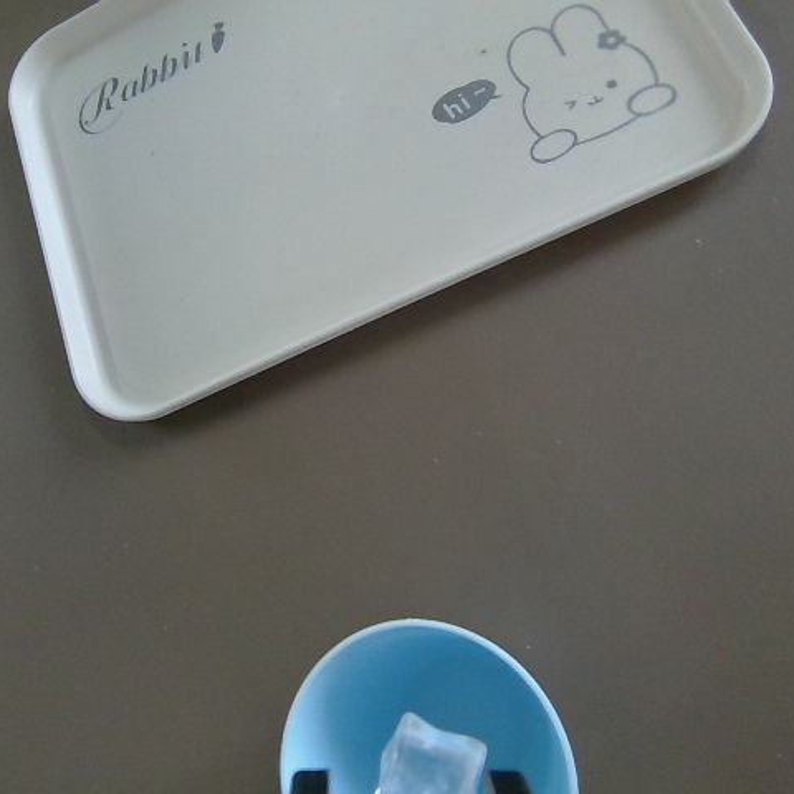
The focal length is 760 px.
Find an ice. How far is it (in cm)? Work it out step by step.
Location: (425, 760)
Edges: (382, 753), (485, 753)
Span in pixels = 485 - 382 = 103 px
Physical span ≈ 2.8 cm
Distance from the camera = focal length * physical span / span in pixels = 760 * 2.8 / 103 = 20.7 cm
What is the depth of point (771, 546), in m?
0.257
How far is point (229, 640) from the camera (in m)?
0.304
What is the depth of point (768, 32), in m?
0.299
